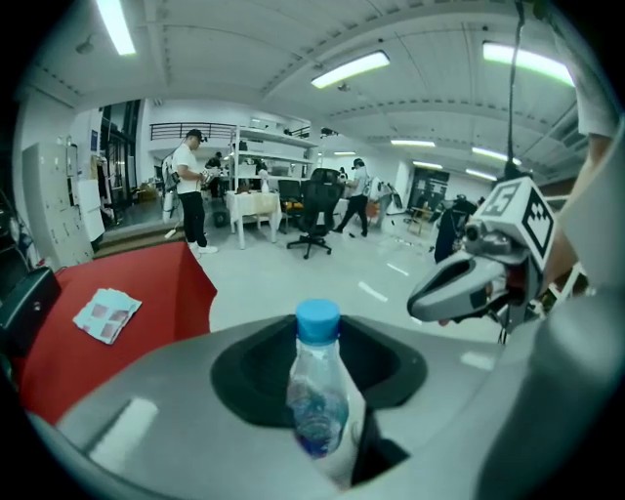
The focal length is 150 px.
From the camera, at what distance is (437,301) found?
105 millimetres

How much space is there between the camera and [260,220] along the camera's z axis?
112.29 inches

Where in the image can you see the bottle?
[317, 391]

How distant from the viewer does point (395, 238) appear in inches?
130.03

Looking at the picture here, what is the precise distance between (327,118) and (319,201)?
11.894 ft

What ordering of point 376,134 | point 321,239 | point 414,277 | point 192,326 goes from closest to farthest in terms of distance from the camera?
1. point 192,326
2. point 414,277
3. point 321,239
4. point 376,134

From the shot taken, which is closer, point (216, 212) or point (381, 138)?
point (216, 212)

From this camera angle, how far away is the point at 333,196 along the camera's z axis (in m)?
1.70

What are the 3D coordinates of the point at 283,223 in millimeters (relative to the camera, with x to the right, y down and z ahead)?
(-691, -449, 3249)

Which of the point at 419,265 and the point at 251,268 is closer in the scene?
the point at 251,268

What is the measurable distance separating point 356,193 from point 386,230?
1583 mm

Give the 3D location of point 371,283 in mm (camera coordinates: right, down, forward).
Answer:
(687, 490, 1682)

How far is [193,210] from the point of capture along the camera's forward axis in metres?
1.58

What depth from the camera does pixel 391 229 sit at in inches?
155.94

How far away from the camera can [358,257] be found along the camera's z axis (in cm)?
225.7

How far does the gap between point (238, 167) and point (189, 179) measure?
1.15 meters

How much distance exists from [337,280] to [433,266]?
1.97 meters

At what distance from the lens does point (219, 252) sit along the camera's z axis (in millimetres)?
1870
